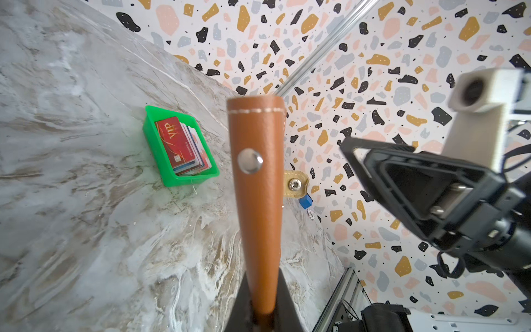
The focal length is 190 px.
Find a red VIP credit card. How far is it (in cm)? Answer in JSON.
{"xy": [179, 150], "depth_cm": 31.1}
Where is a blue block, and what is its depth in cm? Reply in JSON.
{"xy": [305, 205], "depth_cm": 63.7}
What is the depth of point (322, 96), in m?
0.779
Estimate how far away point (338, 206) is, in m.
0.732
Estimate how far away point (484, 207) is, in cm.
14.2
